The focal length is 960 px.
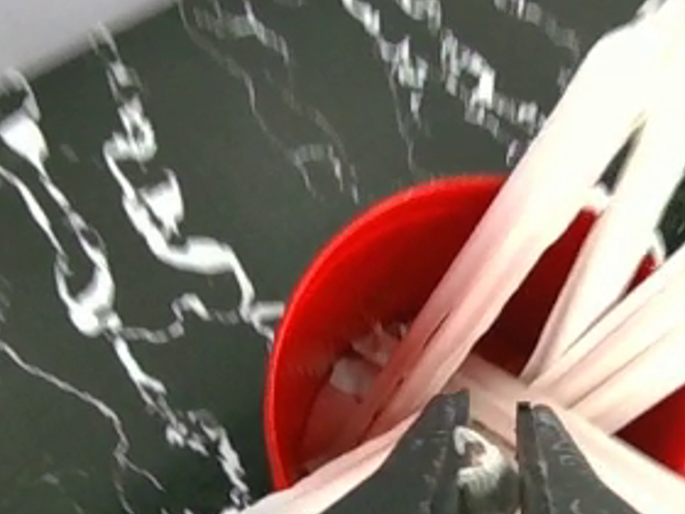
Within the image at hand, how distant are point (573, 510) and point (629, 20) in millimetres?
368

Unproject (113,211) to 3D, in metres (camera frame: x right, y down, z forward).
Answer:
(-0.088, -0.017, 0.400)

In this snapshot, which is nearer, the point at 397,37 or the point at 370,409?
the point at 370,409

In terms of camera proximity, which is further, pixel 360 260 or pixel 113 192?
pixel 113 192

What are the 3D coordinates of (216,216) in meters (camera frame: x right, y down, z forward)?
(-0.049, -0.016, 0.398)

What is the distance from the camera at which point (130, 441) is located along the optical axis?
372 mm

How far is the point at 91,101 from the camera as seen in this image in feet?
1.358

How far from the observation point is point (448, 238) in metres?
0.268

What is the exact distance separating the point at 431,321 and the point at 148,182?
0.176 meters

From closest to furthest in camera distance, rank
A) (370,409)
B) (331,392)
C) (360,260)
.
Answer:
1. (360,260)
2. (370,409)
3. (331,392)

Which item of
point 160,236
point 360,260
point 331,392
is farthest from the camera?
point 160,236

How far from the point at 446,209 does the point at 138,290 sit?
0.178 m

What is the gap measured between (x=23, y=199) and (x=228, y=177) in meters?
0.079

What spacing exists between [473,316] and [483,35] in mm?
204

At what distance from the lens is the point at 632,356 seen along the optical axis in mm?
229

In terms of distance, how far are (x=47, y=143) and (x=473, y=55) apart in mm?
179

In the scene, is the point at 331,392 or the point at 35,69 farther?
the point at 35,69

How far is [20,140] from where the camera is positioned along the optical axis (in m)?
0.409

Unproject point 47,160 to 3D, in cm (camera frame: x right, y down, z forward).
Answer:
(-11.5, -3.8, 40.7)

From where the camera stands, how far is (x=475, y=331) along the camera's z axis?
0.847 feet

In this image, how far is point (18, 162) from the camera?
40.7 centimetres

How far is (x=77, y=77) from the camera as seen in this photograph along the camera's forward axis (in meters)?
0.417

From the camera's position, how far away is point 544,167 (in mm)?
218
